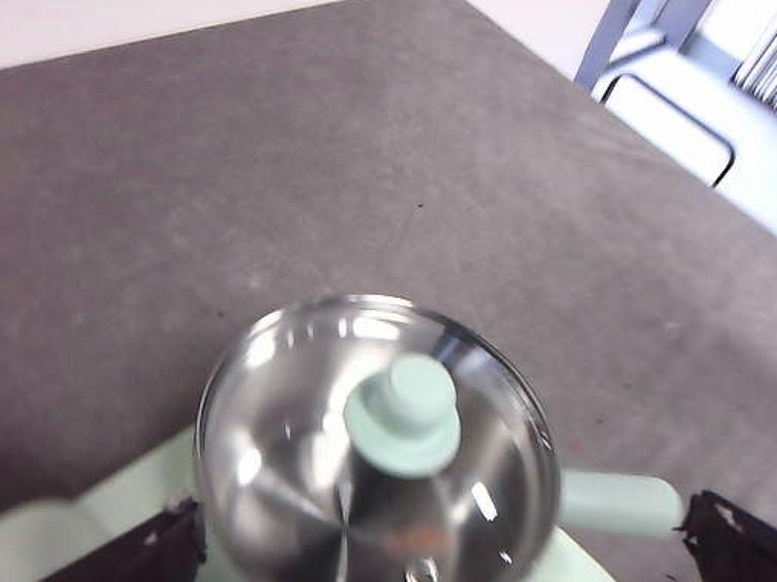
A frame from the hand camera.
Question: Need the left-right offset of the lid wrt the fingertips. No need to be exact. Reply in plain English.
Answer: Close to 28 mm left.

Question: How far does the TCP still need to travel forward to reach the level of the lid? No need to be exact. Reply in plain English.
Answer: 133 mm ahead.

